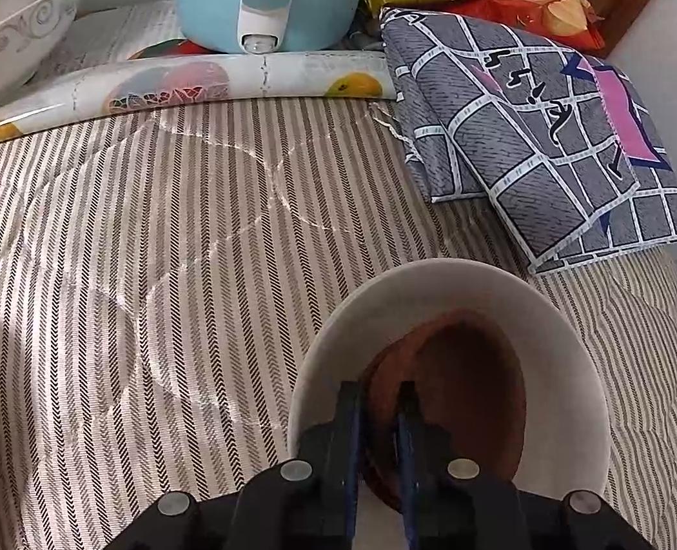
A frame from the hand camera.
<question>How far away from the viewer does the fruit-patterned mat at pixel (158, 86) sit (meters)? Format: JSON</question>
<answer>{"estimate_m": 0.201}</answer>
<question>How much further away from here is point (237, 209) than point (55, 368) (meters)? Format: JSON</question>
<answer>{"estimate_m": 0.057}</answer>
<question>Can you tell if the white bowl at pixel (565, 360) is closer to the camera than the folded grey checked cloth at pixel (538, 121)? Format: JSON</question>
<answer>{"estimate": true}</answer>
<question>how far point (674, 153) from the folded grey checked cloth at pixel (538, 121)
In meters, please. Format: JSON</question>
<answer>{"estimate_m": 0.298}</answer>
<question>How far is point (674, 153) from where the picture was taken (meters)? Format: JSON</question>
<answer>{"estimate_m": 0.338}</answer>
